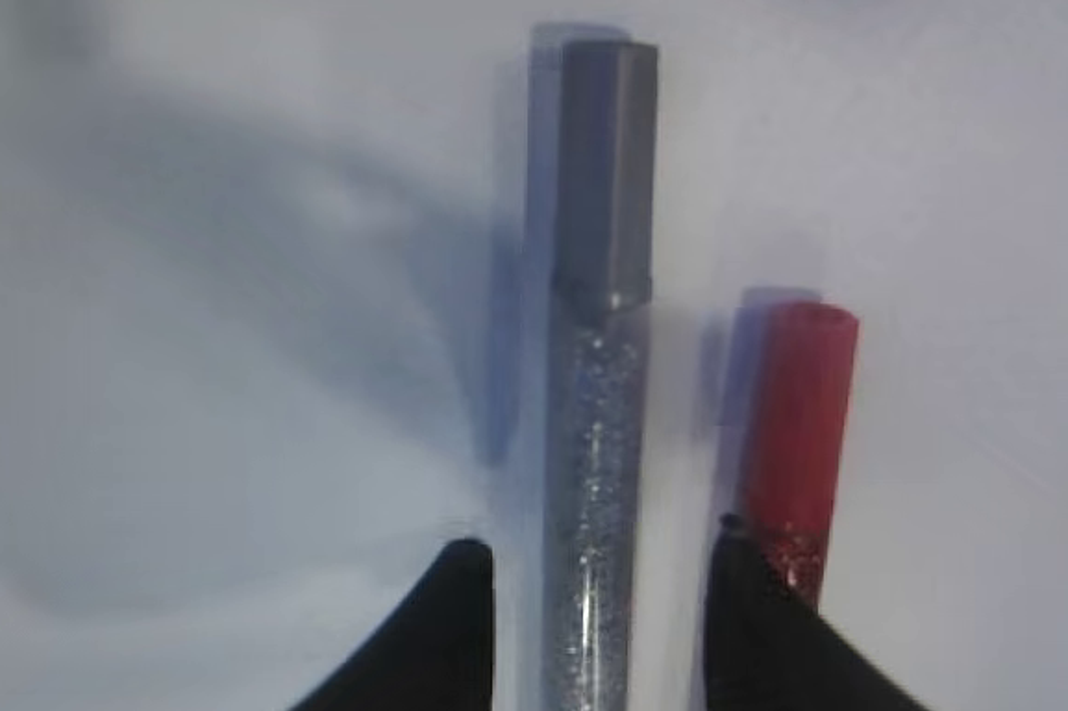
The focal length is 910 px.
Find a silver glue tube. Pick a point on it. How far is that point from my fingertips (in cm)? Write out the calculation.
Where the fingertips would meet: at (601, 606), depth: about 12.0 cm
Silver glue tube: at (602, 280), depth: about 12.5 cm
Ahead = object depth - fingertip depth = 12.5 - 12.0 = 0.5 cm
Right of the fingertips: about 0.0 cm
Down from the fingertips: about -4.4 cm
Distance = sqrt(ahead^2 + right^2 + down^2) = sqrt(0.5^2 + 0.0^2 + (-4.4)^2) = 4.4 cm
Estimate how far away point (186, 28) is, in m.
0.11
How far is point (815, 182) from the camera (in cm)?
13.0
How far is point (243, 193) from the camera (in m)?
0.12
